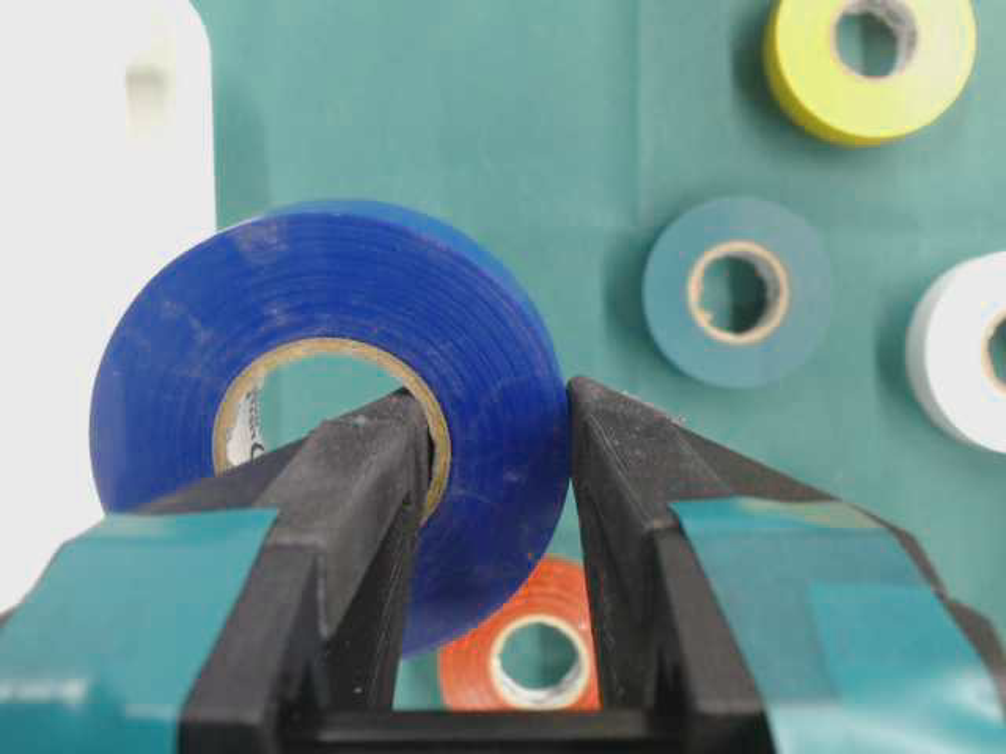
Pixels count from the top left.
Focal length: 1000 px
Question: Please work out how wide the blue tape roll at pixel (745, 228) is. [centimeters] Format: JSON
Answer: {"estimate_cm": 6.9}

